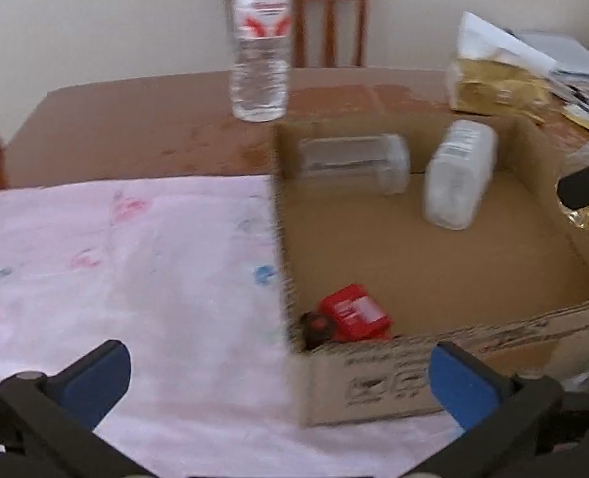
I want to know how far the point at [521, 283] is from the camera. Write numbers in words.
three hundred thirty-six millimetres
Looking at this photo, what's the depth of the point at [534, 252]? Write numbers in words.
three hundred sixty-one millimetres
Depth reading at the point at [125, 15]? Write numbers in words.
one thousand one hundred fifty-six millimetres
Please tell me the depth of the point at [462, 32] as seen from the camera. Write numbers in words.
five hundred fifty millimetres
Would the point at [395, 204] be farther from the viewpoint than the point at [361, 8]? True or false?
false
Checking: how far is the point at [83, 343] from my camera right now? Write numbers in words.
three hundred millimetres
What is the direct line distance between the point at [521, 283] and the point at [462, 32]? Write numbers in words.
three hundred sixty-nine millimetres
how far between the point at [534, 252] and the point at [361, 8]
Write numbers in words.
one thousand nineteen millimetres
